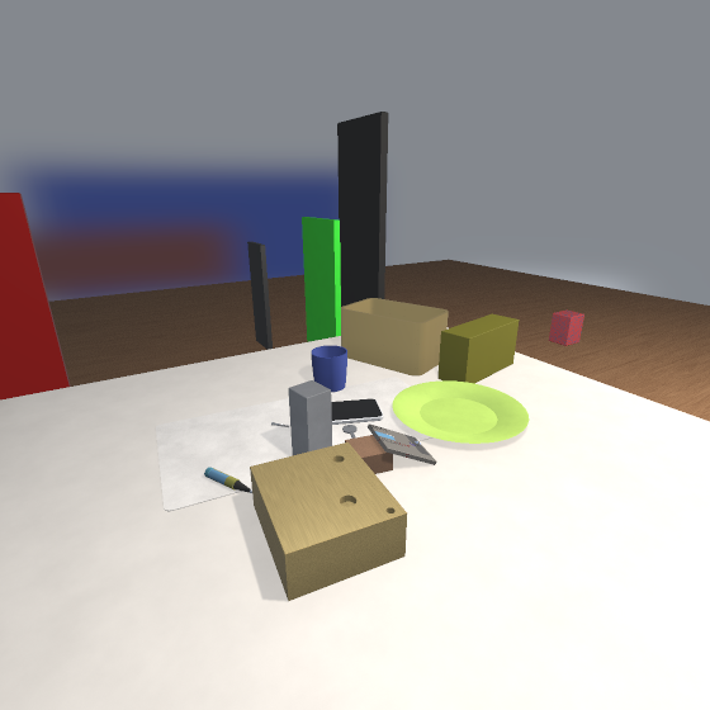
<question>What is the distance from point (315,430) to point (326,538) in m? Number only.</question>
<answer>0.205</answer>
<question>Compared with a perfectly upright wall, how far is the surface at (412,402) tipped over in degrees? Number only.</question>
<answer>74</answer>
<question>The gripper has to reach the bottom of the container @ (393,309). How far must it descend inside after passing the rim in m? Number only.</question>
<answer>0.115</answer>
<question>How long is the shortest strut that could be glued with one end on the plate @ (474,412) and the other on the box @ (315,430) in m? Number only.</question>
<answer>0.139</answer>
